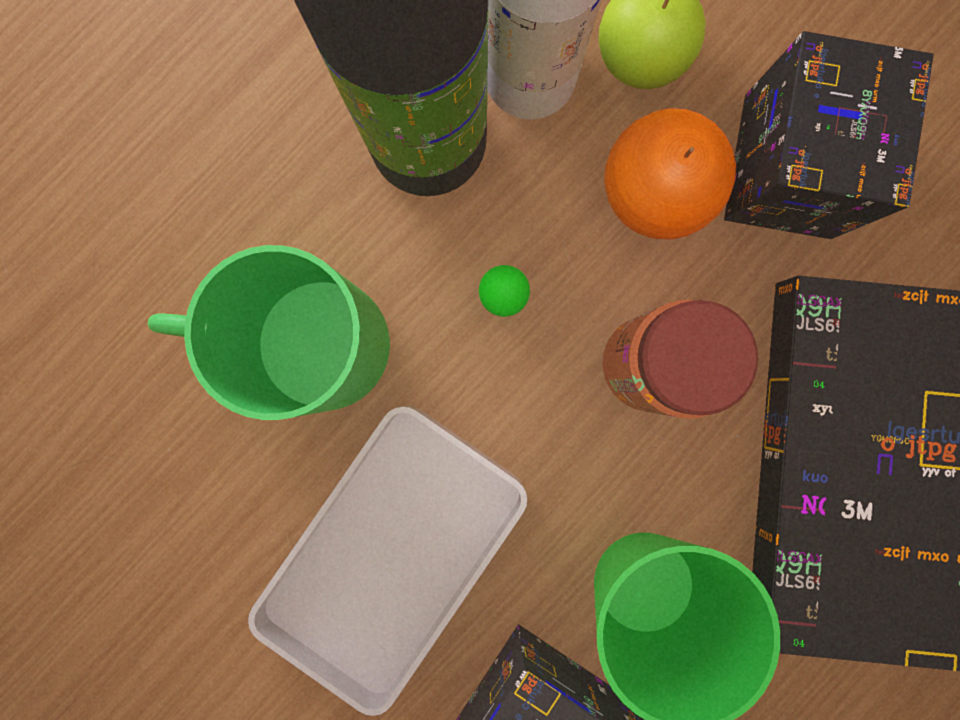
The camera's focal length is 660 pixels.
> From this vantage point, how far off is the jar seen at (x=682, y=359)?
About 31.9 centimetres
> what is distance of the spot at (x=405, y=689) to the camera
About 41.6 centimetres
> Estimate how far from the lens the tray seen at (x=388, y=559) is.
About 41.6 centimetres
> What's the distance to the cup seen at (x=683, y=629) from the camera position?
About 40.1 centimetres
